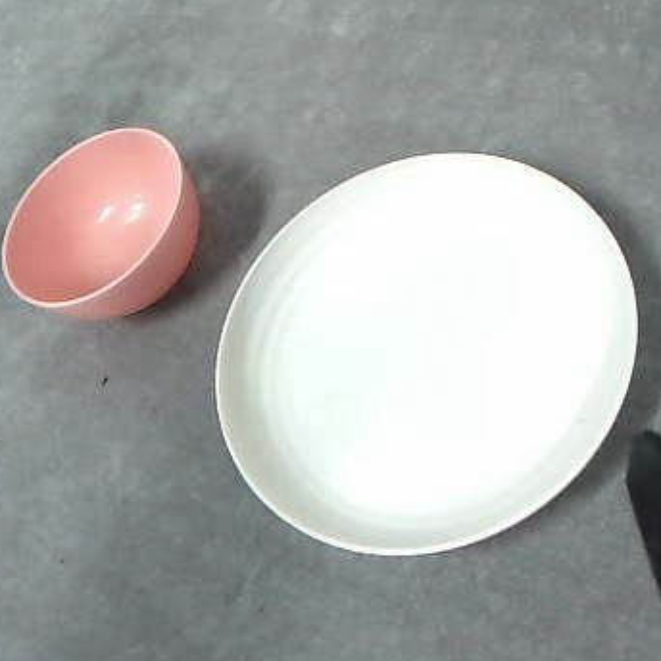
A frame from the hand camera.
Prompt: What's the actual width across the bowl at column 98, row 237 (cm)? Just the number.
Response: 11.7

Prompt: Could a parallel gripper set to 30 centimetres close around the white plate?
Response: yep

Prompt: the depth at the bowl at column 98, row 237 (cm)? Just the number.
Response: 54.5

